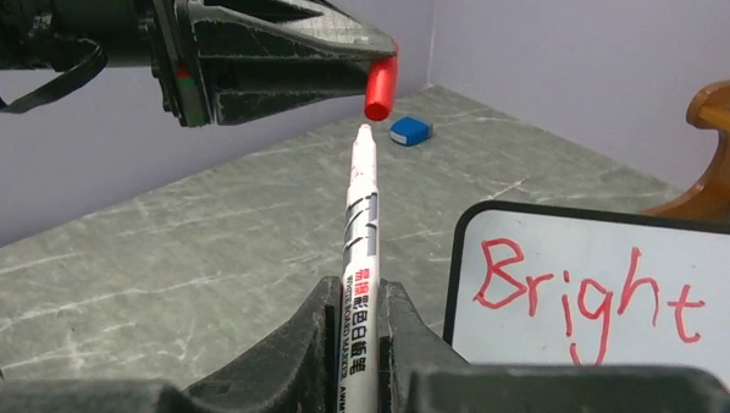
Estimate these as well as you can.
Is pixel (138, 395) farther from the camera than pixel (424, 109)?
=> no
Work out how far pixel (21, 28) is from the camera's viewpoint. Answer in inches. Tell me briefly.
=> From the viewpoint of this photo, pixel (21, 28) is 8.6 in away.
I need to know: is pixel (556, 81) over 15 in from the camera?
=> yes
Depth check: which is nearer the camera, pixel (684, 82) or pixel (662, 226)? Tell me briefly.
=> Out of pixel (684, 82) and pixel (662, 226), closest to the camera is pixel (662, 226).
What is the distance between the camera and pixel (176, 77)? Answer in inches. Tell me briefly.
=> Pixel (176, 77) appears at a camera distance of 8.9 in.
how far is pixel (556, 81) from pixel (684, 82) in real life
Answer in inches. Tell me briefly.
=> Measured point to point, pixel (684, 82) and pixel (556, 81) are 6.7 in apart.
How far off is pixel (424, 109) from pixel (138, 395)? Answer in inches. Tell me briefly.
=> The real-world distance between pixel (138, 395) and pixel (424, 109) is approximately 32.3 in.
